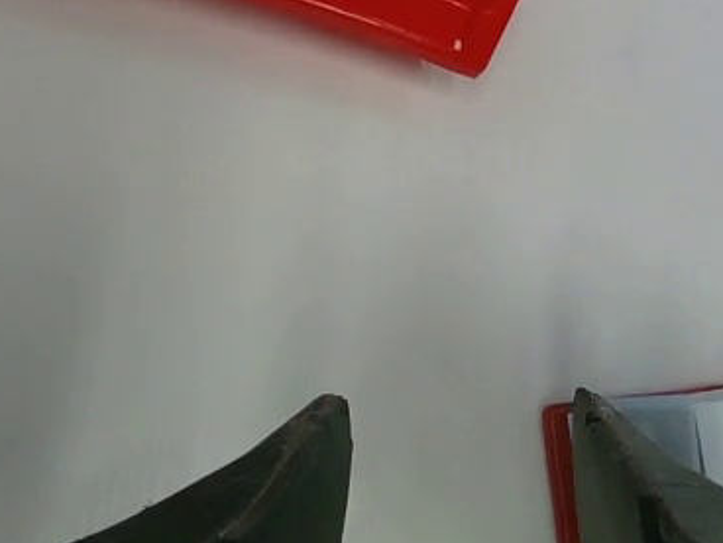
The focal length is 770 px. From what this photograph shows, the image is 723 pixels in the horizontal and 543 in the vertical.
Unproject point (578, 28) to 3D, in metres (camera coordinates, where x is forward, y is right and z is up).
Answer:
(0.389, 0.111, 0.124)

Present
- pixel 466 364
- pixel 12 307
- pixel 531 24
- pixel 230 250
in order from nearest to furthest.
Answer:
pixel 12 307 → pixel 230 250 → pixel 466 364 → pixel 531 24

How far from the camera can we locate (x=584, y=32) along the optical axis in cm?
38.9

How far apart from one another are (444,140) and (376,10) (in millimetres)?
62

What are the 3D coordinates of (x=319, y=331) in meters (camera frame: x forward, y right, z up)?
(0.294, -0.015, -0.023)

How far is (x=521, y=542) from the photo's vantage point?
304 mm

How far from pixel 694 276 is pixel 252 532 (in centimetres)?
34.8

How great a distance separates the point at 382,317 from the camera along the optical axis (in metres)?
0.306

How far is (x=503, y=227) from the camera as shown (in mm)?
339

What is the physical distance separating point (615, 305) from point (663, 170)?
8.5 centimetres

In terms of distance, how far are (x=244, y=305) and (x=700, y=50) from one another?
0.305 metres

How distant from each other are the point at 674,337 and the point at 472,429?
0.126 meters

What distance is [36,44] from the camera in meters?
0.282

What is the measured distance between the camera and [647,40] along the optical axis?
1.338 feet

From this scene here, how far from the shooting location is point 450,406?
307 mm

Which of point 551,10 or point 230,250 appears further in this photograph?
point 551,10

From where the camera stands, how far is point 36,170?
0.271 meters

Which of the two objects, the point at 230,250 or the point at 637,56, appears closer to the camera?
the point at 230,250

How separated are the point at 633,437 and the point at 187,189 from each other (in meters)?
0.212

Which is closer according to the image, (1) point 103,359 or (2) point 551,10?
(1) point 103,359

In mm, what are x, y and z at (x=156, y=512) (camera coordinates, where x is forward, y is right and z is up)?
(91, -24, -28)

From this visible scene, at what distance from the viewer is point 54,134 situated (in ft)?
0.908

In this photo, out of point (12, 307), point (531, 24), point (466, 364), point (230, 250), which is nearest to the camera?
point (12, 307)
